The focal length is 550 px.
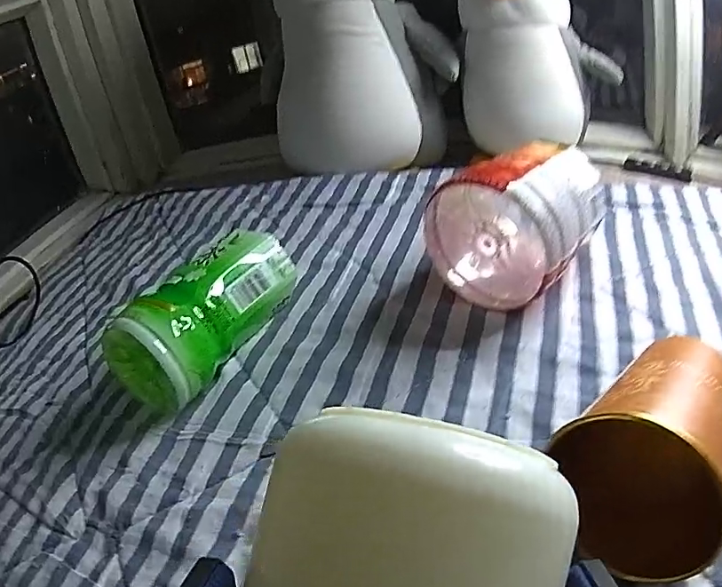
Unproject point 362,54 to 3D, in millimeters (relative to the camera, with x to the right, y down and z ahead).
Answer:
(-2, -234, 498)

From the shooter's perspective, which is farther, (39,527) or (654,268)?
(654,268)

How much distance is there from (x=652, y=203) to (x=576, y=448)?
0.309 m

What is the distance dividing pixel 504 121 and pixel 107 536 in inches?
18.68

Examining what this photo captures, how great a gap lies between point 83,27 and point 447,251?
26.22 inches

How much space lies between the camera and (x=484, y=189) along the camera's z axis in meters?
0.291

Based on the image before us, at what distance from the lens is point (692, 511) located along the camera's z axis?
0.167 metres

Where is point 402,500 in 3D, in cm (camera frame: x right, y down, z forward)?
(0.7, 3.4, 8.7)

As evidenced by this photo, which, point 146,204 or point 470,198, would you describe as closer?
point 470,198

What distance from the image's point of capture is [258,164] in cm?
70.9

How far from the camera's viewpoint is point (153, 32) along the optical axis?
707 mm

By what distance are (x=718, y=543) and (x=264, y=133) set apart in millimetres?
743

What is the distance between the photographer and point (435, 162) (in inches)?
22.04

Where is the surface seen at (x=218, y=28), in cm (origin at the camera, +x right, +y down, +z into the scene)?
(-19.6, -37.5, 67.9)

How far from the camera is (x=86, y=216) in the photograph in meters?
0.726

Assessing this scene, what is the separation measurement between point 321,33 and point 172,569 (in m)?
0.475

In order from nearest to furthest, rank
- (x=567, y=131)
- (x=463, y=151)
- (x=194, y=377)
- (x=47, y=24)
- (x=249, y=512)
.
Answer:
1. (x=249, y=512)
2. (x=194, y=377)
3. (x=567, y=131)
4. (x=463, y=151)
5. (x=47, y=24)

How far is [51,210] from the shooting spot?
0.722 meters

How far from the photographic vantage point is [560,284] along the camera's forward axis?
335mm

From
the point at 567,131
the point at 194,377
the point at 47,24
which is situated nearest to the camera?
the point at 194,377

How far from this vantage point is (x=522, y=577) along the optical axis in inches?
3.28

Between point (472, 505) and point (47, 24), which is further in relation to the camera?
point (47, 24)

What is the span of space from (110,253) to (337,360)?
1.189 ft
